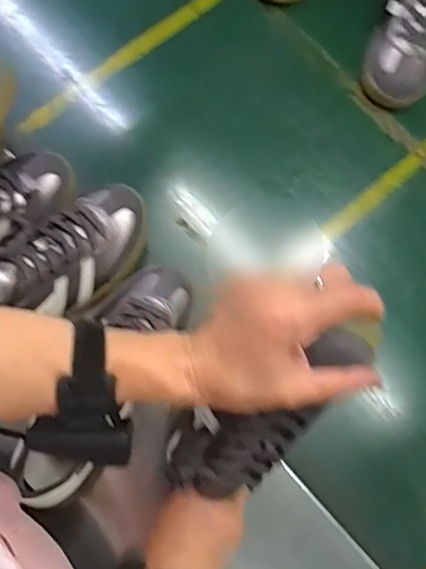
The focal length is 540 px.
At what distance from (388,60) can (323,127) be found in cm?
10.9

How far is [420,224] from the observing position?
704mm

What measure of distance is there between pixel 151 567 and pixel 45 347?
0.746ft

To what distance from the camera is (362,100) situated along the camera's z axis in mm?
729

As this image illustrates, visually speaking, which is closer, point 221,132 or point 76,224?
point 76,224

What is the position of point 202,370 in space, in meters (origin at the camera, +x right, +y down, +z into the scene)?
(-0.007, 0.054, 0.336)

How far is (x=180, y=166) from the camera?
2.475ft

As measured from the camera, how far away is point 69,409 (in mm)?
331

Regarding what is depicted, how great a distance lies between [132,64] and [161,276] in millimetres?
327

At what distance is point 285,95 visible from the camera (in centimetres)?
73.5

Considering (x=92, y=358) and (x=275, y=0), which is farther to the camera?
(x=275, y=0)

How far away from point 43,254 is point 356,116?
1.499 feet

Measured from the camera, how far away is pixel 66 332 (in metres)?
0.327

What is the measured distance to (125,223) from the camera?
1.903 ft

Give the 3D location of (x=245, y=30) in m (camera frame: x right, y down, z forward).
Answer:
(0.042, -0.340, 0.736)

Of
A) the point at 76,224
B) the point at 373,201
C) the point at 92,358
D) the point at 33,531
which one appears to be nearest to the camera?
the point at 92,358

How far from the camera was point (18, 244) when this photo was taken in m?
0.506

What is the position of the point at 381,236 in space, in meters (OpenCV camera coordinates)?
(0.220, -0.063, 0.718)

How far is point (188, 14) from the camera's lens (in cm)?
75.3

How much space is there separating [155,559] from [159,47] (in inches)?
24.06

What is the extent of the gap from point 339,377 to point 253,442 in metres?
0.091

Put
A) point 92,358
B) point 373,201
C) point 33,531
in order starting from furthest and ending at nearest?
point 373,201 → point 33,531 → point 92,358

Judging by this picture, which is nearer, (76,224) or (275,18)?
(76,224)
